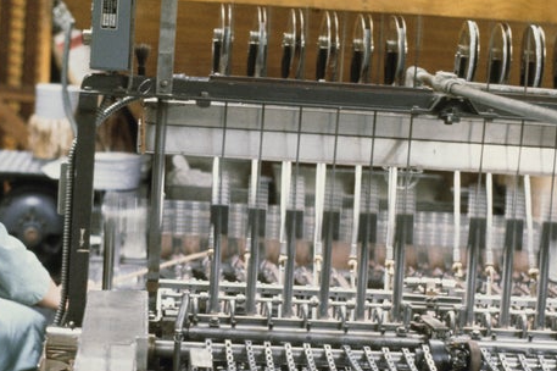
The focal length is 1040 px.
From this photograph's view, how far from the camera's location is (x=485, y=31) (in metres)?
3.37

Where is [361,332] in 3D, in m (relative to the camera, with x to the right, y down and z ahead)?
(0.21, 0.36, 2.59)

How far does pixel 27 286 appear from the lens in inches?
131

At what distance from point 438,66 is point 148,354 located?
177 centimetres

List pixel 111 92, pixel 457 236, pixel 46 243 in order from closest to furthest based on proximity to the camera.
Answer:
1. pixel 111 92
2. pixel 457 236
3. pixel 46 243

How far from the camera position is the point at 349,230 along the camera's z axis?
3.14 meters

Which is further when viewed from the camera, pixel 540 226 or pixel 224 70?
pixel 540 226

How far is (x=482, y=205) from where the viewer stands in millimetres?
2838

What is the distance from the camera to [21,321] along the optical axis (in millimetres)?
3486

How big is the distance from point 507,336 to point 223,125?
0.92m

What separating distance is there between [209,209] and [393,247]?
1.89 feet

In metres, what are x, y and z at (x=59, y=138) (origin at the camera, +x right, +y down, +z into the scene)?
(-1.31, -0.28, 6.15)

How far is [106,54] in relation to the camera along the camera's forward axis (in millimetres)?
2458

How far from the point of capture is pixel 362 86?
2634 mm

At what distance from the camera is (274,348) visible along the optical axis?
8.08 ft

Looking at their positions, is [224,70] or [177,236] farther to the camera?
[177,236]

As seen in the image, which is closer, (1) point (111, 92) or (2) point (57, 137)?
(1) point (111, 92)

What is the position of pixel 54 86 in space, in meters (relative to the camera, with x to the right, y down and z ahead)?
(-1.37, -0.61, 6.25)

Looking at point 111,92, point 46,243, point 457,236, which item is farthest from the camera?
point 46,243

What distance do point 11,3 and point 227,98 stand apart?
4.77m

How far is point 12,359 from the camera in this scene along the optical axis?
11.3 ft

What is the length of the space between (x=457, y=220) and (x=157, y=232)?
3.38ft

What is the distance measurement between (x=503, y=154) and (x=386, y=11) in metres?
0.58
